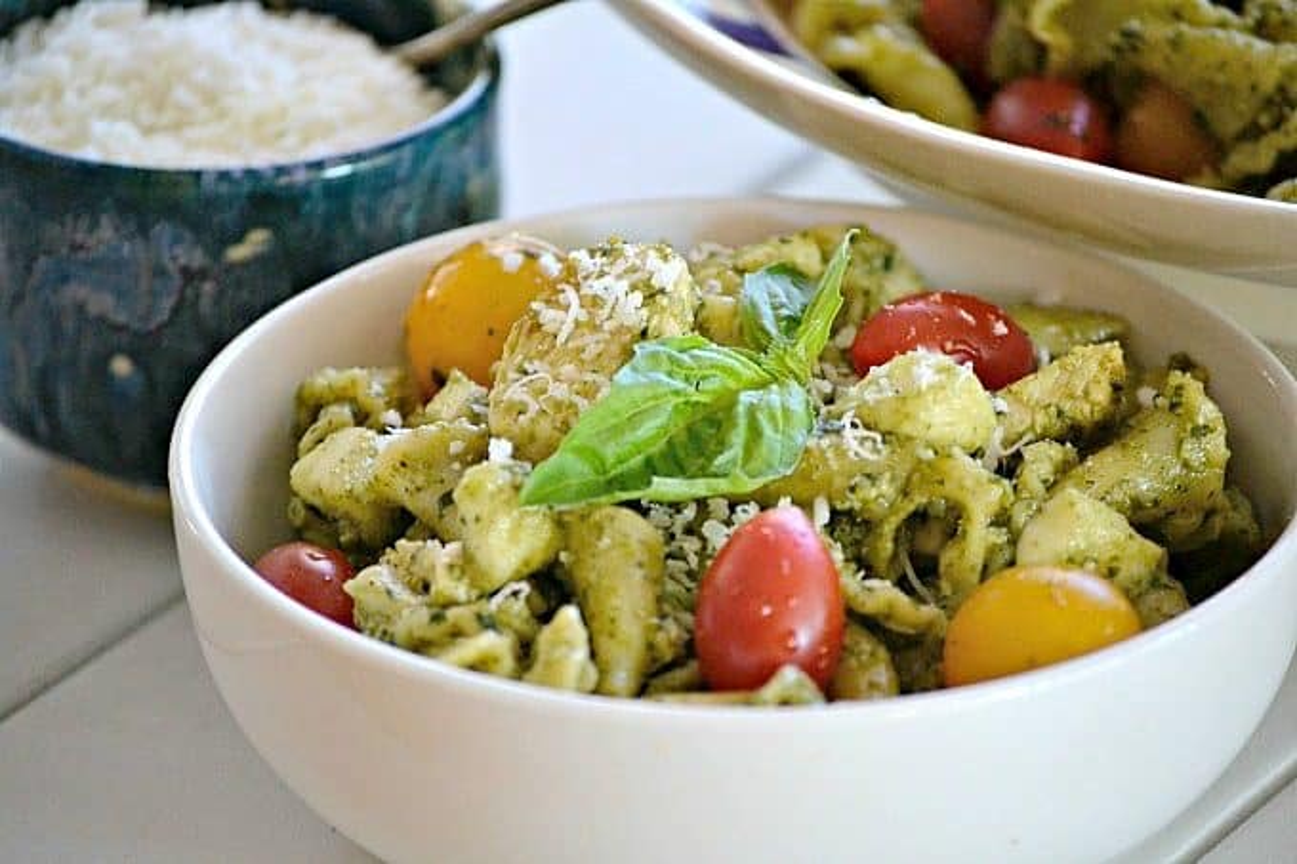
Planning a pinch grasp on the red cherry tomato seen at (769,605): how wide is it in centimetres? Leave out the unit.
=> 2.0
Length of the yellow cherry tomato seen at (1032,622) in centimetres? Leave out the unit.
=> 2.7
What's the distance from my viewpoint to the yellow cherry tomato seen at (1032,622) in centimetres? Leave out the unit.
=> 39.6
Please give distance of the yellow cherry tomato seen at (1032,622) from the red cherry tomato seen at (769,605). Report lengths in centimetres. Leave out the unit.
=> 3.8
